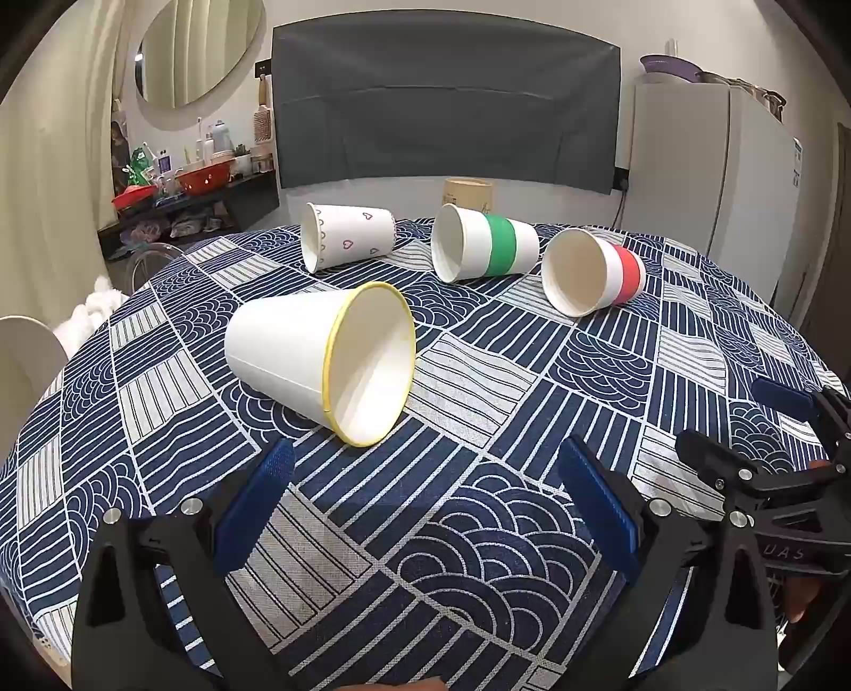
width check, the green-banded cup at (482, 243) vs 4cm: is it wider
(Y/N)
Y

